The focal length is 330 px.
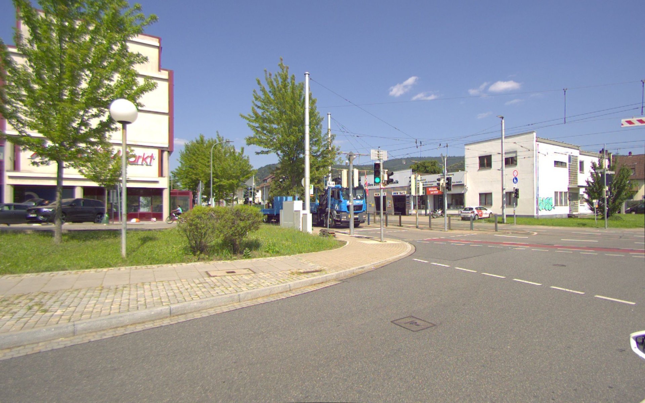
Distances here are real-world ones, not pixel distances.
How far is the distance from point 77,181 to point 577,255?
37819mm

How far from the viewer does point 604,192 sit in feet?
82.6

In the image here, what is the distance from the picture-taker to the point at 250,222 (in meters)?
8.87

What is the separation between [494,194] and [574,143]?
1223cm

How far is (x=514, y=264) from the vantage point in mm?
8374

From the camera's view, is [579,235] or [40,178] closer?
[579,235]

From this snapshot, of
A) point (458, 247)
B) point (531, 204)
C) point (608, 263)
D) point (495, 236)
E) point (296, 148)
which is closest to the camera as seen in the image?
point (608, 263)

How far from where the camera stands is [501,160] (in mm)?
31342

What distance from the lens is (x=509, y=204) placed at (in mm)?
36402

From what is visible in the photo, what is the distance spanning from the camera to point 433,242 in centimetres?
1280

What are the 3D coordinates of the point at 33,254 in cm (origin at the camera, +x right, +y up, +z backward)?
(-621, -104, -705)

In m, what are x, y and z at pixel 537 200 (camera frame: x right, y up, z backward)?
(22.70, 0.30, -35.30)

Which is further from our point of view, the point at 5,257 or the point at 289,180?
the point at 289,180

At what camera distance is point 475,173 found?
1572 inches

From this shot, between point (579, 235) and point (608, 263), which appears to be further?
point (579, 235)

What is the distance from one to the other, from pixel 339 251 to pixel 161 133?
32.0 meters

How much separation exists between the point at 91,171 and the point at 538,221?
34.2m

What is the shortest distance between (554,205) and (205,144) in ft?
150

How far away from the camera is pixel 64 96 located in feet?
25.3

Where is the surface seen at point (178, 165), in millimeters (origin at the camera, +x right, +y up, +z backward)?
(-21031, 5380, -47644)

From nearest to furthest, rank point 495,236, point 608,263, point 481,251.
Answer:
point 608,263
point 481,251
point 495,236

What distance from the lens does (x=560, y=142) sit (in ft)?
124

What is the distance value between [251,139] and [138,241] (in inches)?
592
